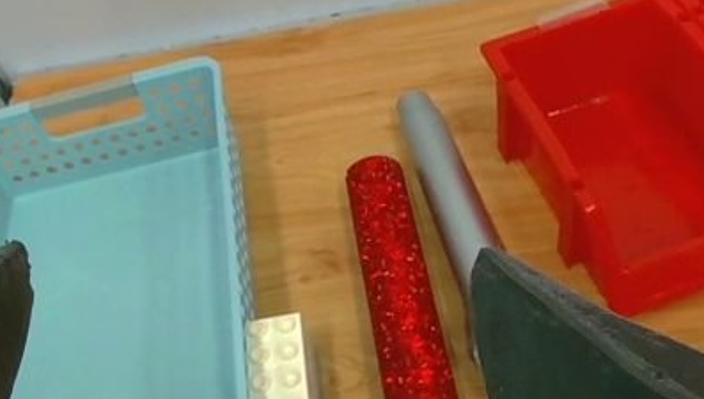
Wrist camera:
1. How far is the spot at pixel [649, 220] from where the picture was taken?
I'd say 49.1cm.
2. Need depth of the spot at pixel [291, 275] from the camera.
Roughly 51.2cm.
3. In terms of distance to the camera, which is greater: the spot at pixel [547, 31] or the spot at pixel [350, 96]?
It would be the spot at pixel [350, 96].
4. Tell me the distance from the viewpoint to the spot at pixel [664, 204].
49.6cm or so.
5. Range to the spot at pixel [316, 224]?
I'd estimate 53.3cm.
6. Estimate how far from the lens the spot at pixel [130, 86] is.
Depth: 53.1cm.
7. Let me check the distance from the spot at pixel [547, 31] to the spot at pixel [316, 224].
They're about 19.5cm apart.
